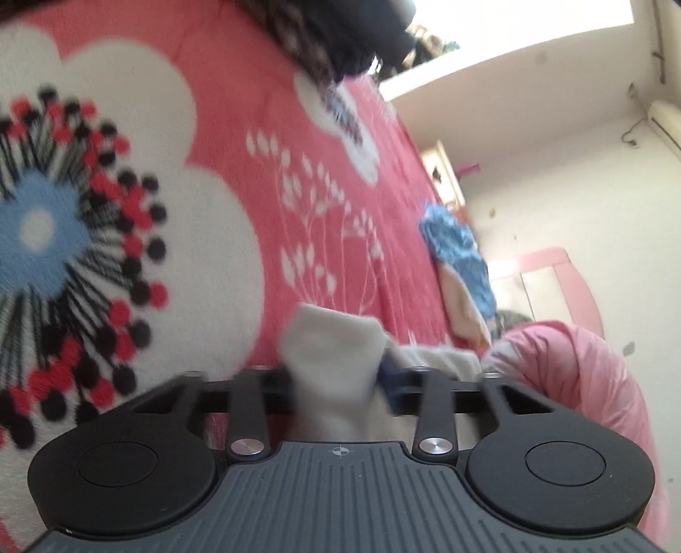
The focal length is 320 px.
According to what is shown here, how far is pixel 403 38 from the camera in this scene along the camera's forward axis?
32.1 centimetres

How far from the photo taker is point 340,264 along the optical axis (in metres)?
0.25

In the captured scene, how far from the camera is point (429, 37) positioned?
5.271 ft

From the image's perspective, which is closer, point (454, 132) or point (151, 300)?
point (151, 300)

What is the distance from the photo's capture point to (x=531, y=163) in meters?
1.78

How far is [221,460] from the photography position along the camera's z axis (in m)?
0.06

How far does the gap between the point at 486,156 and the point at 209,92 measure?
7.139 ft

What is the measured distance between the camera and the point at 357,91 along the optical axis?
561 millimetres

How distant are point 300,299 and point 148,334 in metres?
0.10

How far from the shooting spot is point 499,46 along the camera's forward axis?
53.38 inches

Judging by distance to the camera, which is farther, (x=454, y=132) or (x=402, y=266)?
(x=454, y=132)

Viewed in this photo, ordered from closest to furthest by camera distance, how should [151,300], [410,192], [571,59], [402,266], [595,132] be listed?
1. [151,300]
2. [402,266]
3. [410,192]
4. [571,59]
5. [595,132]

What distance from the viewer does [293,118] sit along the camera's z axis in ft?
0.89

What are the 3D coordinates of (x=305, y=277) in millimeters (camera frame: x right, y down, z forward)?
(-24, -3, 208)

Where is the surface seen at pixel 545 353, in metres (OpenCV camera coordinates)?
(0.352, 0.125, 0.467)

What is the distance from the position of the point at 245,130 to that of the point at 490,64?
74.81 inches

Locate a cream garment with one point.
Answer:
[336, 353]

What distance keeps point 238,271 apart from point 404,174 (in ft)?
2.00
